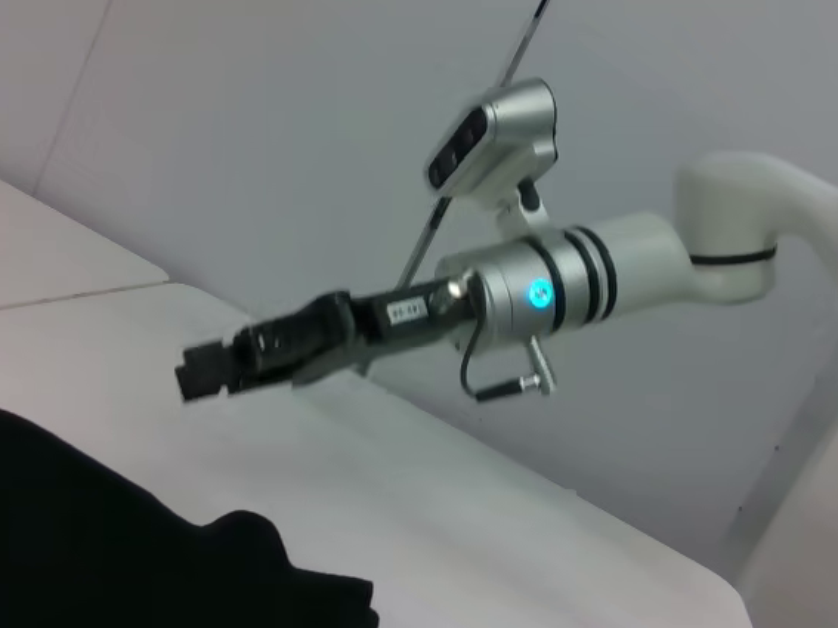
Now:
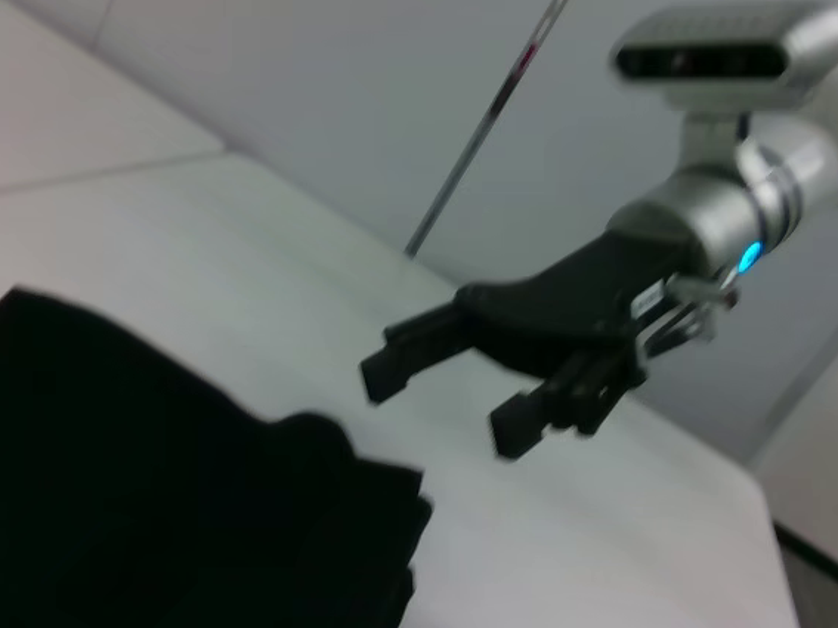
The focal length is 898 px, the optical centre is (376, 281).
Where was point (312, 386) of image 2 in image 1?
[255, 499]
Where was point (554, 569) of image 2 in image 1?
out of view
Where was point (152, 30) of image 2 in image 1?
[94, 169]
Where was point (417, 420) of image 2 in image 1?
[369, 531]
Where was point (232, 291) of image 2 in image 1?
[171, 409]
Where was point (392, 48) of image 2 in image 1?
[329, 171]
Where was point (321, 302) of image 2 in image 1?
[266, 418]
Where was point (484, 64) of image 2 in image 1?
[419, 181]
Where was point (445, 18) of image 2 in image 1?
[379, 141]
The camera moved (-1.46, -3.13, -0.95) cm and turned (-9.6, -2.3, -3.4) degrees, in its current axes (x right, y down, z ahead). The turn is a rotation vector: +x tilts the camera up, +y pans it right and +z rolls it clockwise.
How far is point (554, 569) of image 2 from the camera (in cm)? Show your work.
In image 1: out of view, so can't triangulate
Depth ≈ 51.4 cm
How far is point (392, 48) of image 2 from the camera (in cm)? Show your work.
In image 1: (329, 171)
Lens distortion: small
With the camera's turn undone = (329, 171) rotated by (9.6, 2.3, 3.4) degrees = (376, 12)
Shift in y = 12 − 48 = -36 px
Pixels from centre = 12 − 281 = -269 px
Depth = (focal length × move down − pixels from centre × move ahead) / shift = (898 × (-3.13) − (-269) × (-0.95)) / (-36) = (-2810.74 − 255.55) / (-36) = -3066.29 / (-36) = 85.2 cm
